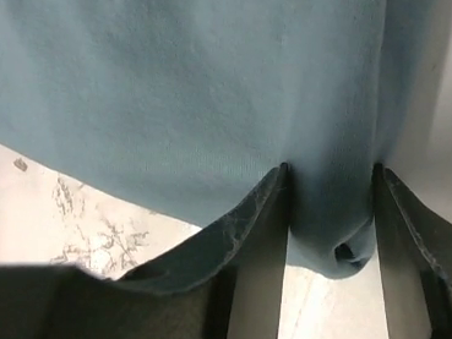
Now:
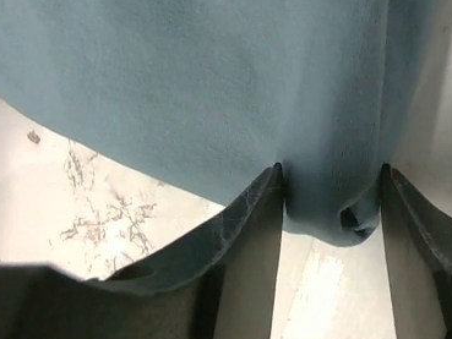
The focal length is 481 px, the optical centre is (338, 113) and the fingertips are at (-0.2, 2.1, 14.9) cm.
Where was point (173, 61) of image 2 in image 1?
[167, 99]
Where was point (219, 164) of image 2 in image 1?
[218, 194]
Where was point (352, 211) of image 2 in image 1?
[347, 245]
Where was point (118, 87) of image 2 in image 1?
[111, 124]
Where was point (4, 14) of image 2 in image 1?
out of view
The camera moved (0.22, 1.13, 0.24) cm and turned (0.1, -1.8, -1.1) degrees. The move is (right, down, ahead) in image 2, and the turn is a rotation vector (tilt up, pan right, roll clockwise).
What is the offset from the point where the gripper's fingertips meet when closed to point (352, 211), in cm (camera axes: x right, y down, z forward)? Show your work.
In image 1: (347, 245)
Lens distortion: small
Without the rotation = (347, 245) rotated by (-0.1, 1.8, 1.1) degrees = (360, 246)
Disparity in y = 246 − 211 = 35 px
Pixels from centre = 246 − 113 = 133 px
Depth = (focal length × move down − pixels from centre × move ahead) / disparity = (481 × 1.13 − 133 × 0.24) / 35 = (543.53 − 31.92) / 35 = 511.61 / 35 = 14.6 cm
Right of the camera = (x − centre x) × depth / focal length = (352 − 338) × 14.6 / 481 = 0.4 cm
Down from the camera = (y − centre y) × depth / focal length = (211 − 113) × 14.6 / 481 = 3.0 cm
From the fingertips = (right, down, depth) − fingertips = (0.4, 3.0, 14.6) − (-0.2, 2.1, 14.9) = (0.6, 0.9, -0.3) cm
Between the fingers? yes
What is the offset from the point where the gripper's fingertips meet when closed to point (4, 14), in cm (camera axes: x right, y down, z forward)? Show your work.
In image 1: out of view, so can't triangulate
Estimated depth ≈ 21.1 cm
Right of the camera ≈ -14.9 cm
Down from the camera ≈ -4.4 cm
From the fingertips = (right, down, depth) − fingertips = (-14.9, -4.4, 21.1) − (-0.2, 2.1, 14.9) = (-14.7, -6.5, 6.2) cm
Between the fingers? no
